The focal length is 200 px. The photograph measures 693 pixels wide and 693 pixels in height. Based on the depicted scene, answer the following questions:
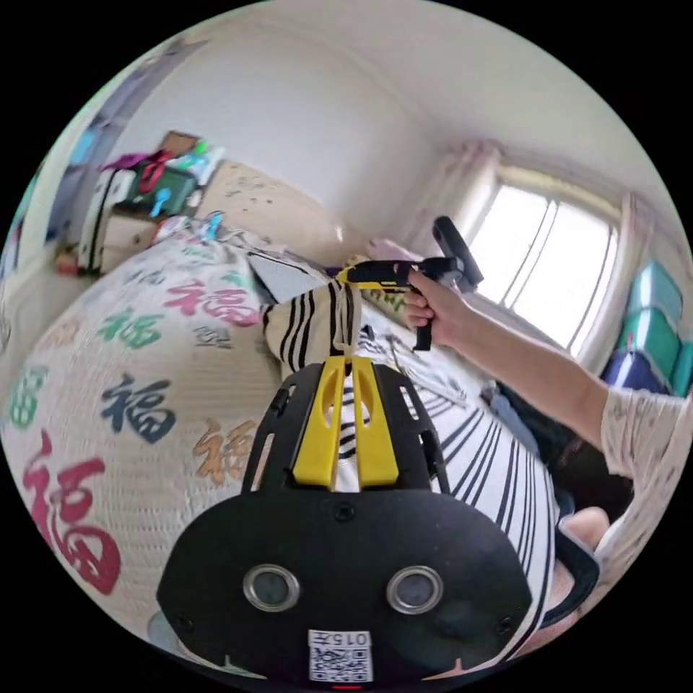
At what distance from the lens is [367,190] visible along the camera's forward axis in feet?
7.176

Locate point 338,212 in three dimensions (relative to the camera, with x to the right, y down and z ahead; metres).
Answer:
(-0.115, -1.791, 2.219)

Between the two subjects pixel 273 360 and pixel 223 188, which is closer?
pixel 273 360

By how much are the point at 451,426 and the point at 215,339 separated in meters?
0.567

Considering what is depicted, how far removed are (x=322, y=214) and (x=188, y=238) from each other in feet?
5.583

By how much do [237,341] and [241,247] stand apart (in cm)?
149.2

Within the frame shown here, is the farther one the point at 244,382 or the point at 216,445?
the point at 244,382

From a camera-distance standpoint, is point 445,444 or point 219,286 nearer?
point 445,444

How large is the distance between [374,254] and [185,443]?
2.357 meters

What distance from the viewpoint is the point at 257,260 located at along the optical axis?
113.5 centimetres

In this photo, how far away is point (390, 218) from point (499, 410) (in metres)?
2.946

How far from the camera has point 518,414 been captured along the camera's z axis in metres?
0.733

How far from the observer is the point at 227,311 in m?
0.455

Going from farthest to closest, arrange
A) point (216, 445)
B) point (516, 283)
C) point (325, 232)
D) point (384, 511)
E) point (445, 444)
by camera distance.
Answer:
1. point (325, 232)
2. point (516, 283)
3. point (445, 444)
4. point (216, 445)
5. point (384, 511)

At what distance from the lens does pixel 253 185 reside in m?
1.491

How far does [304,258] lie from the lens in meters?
2.247

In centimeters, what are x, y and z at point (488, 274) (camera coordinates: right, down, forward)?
(174.1, -97.4, 204.7)

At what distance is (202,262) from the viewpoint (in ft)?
2.284

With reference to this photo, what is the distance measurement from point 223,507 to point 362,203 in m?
3.046

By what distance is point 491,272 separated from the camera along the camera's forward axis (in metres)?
2.022

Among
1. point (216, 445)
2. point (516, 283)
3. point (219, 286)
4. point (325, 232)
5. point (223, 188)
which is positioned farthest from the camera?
point (325, 232)

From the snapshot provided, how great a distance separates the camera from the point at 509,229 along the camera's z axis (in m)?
1.795

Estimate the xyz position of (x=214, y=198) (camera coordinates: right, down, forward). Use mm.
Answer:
(-1284, -1478, 1338)
